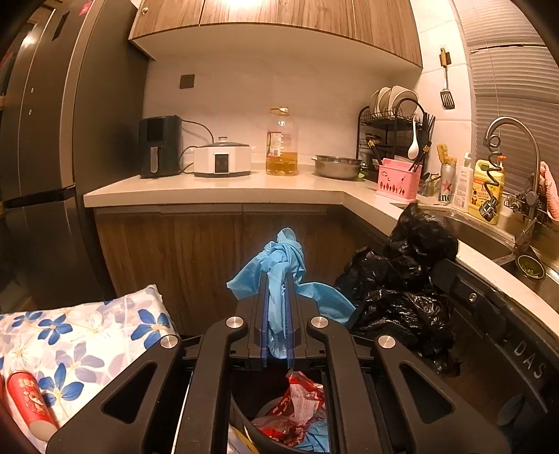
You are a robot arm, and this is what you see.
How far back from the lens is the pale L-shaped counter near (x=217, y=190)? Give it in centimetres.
About 65.8 cm
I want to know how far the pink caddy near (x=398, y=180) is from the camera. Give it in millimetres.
About 643 mm
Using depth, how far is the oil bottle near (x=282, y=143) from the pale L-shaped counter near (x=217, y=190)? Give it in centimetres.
About 46.6 cm
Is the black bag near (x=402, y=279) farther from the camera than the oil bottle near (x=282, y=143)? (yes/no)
No
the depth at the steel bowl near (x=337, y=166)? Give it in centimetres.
About 101.2 cm
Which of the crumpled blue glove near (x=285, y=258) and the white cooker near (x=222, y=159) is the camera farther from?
The white cooker
